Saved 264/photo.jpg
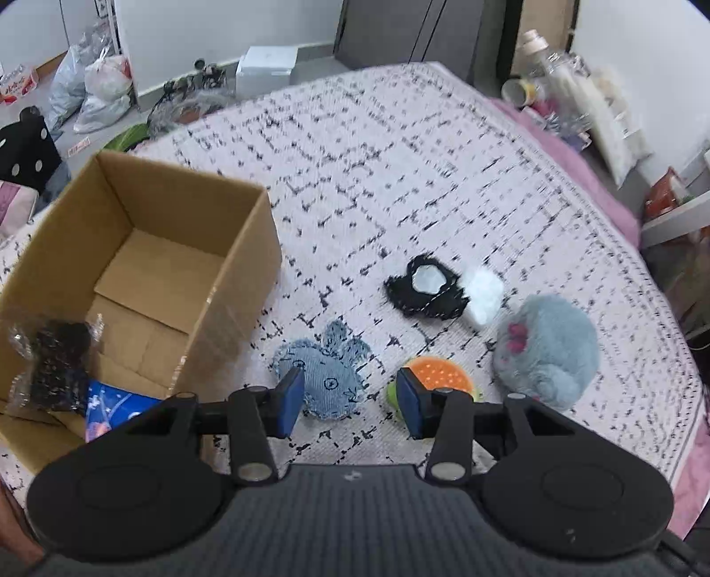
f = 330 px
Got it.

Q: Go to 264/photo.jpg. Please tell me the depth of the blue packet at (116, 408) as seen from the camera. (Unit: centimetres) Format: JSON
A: {"value_cm": 17.1}
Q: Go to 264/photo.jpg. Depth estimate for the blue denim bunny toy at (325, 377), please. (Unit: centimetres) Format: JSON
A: {"value_cm": 21.7}
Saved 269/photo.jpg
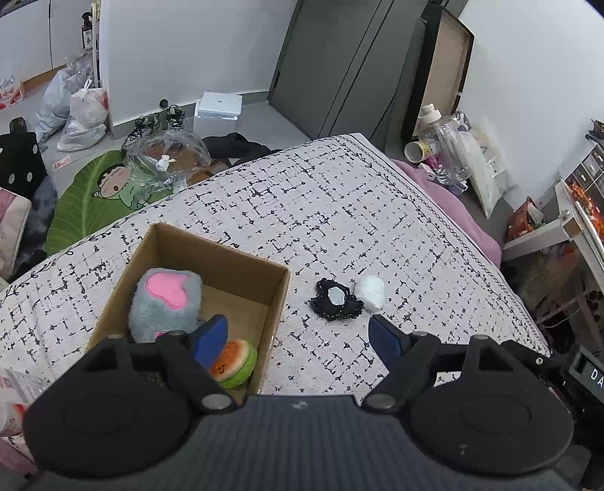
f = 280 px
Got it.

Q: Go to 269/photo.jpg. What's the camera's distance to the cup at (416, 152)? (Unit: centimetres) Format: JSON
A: {"value_cm": 72.2}
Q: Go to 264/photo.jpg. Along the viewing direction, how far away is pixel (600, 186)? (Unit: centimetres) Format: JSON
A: {"value_cm": 44.4}
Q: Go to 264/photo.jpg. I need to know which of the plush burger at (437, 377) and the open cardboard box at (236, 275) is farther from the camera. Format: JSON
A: {"value": "plush burger"}
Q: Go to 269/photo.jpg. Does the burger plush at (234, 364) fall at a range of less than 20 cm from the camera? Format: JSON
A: {"value": false}
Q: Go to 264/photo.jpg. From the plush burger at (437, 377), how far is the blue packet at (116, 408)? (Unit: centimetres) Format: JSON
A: {"value_cm": 22.0}
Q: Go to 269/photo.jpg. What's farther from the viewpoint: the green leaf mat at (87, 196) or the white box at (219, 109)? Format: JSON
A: {"value": "white box"}
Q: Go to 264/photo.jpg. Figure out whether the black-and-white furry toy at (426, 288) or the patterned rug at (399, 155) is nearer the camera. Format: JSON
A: {"value": "black-and-white furry toy"}
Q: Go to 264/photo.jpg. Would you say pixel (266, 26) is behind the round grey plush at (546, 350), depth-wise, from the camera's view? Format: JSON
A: {"value": true}
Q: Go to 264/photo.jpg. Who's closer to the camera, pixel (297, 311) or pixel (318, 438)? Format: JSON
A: {"value": "pixel (318, 438)"}
